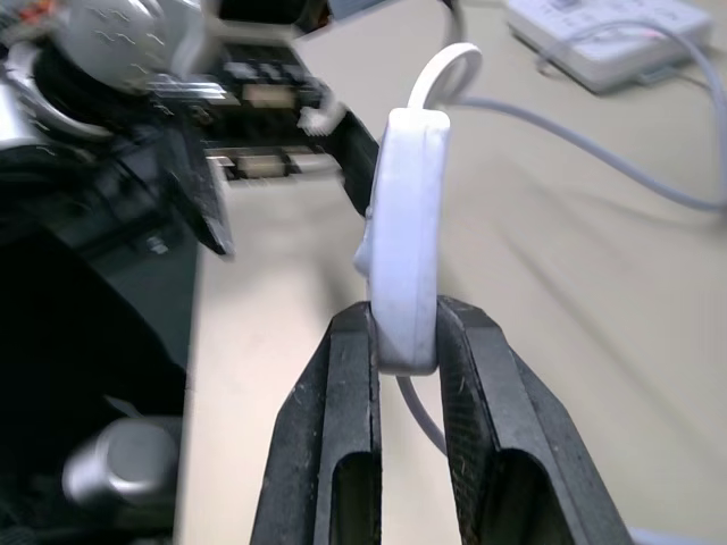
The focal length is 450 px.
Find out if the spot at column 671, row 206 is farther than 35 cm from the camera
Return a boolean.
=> false
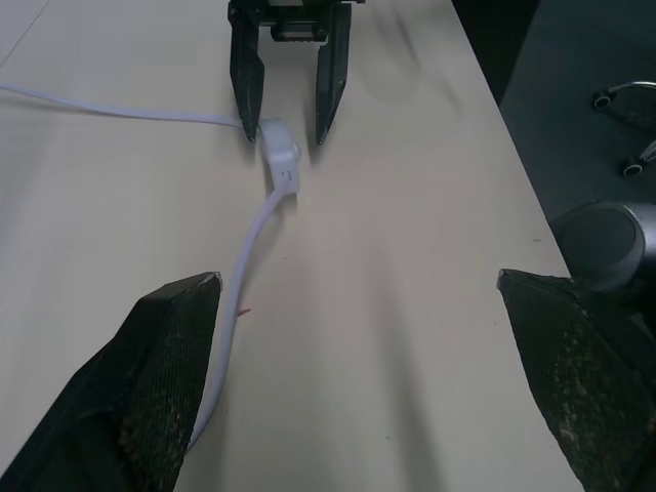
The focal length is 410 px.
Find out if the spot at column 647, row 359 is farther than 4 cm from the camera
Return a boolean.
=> true
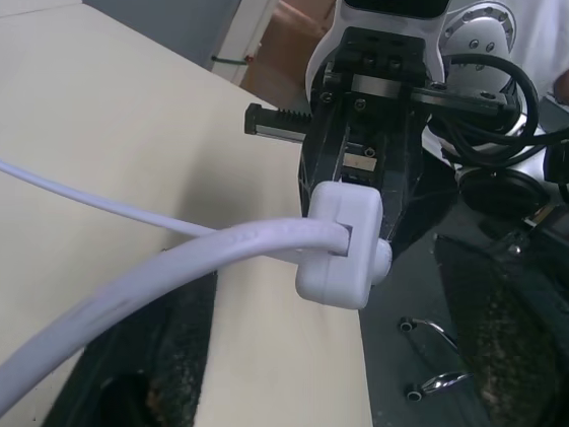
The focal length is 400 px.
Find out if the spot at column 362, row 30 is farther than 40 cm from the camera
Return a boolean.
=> false
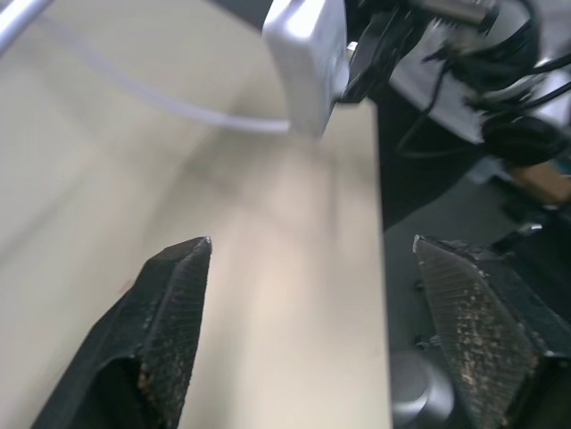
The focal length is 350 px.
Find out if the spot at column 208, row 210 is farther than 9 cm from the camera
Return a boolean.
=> true
